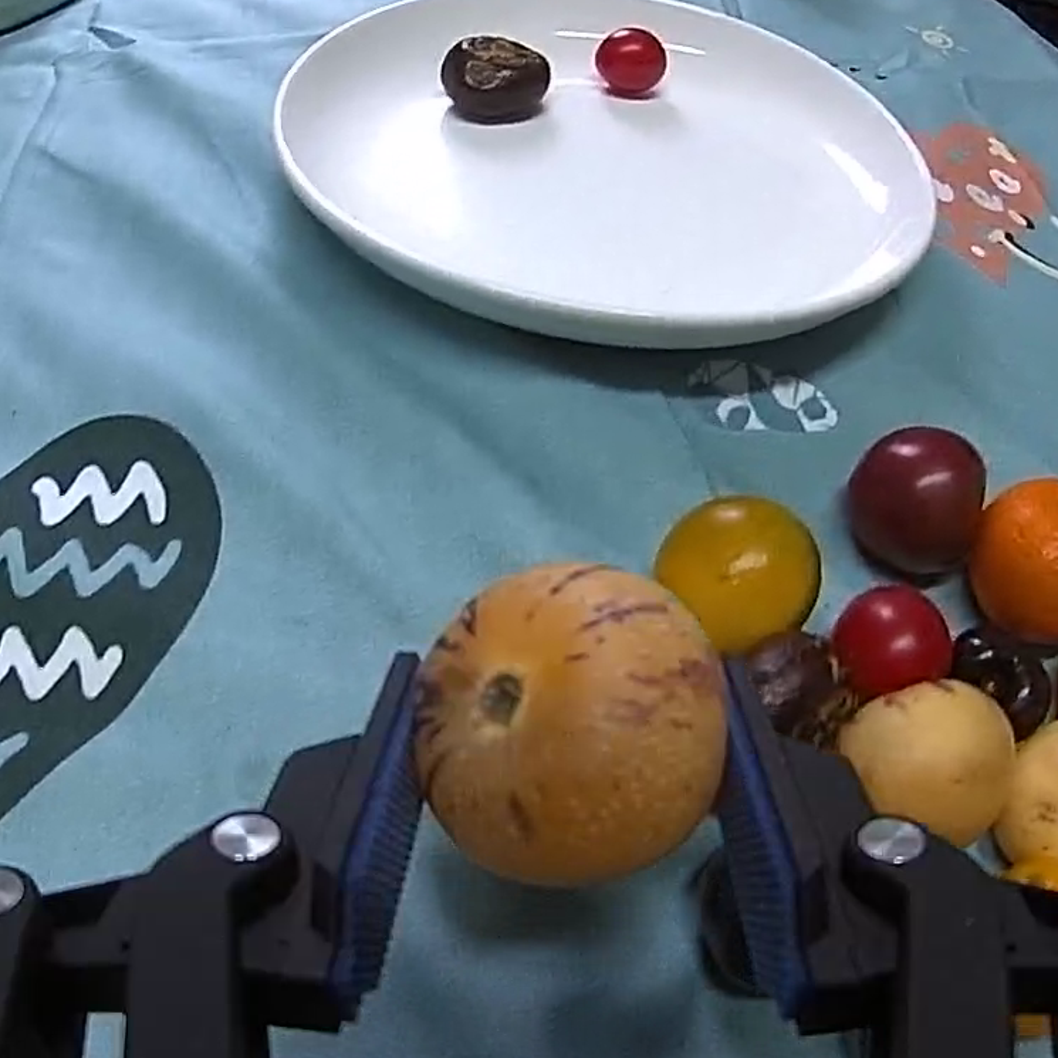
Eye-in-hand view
width of the tan round fruit @ (568, 706)?
Answer: 3.8 cm
What's the camera depth reading for the tan round fruit @ (568, 706)?
Answer: 9.5 cm
